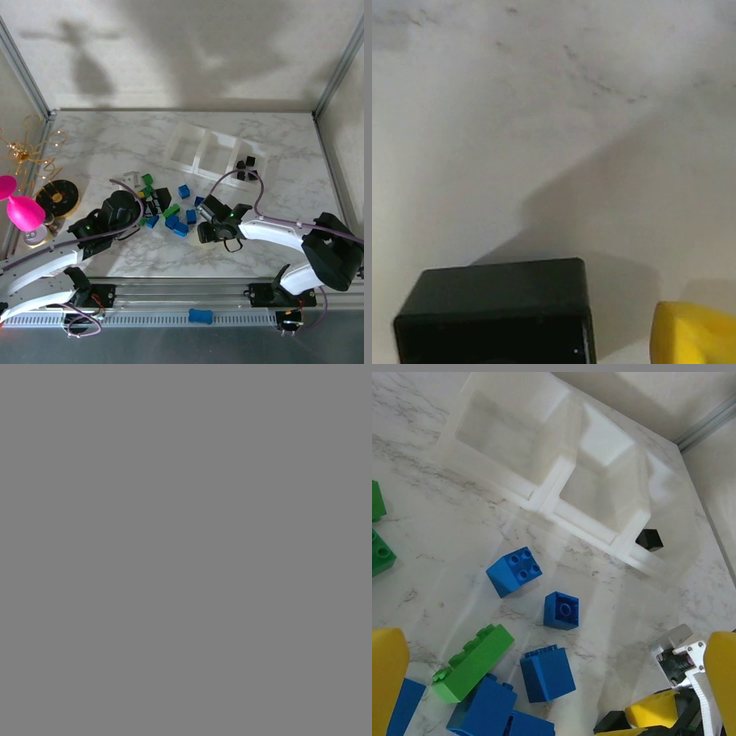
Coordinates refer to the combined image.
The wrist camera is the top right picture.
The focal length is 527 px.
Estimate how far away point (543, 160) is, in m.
0.10
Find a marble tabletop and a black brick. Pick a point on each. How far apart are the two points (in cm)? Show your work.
Marble tabletop: pixel (675, 0), depth ≈ 9.5 cm
Black brick: pixel (497, 340), depth ≈ 8.4 cm
Offset across the image ≈ 6.5 cm
Depth offset = 9.5 − 8.4 = 1.1 cm
Straight-line distance = √(offset across the image² + depth offset²) = √(6.5² + 1.1²) = 6.6 cm
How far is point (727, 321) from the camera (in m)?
0.08
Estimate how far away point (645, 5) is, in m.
0.10
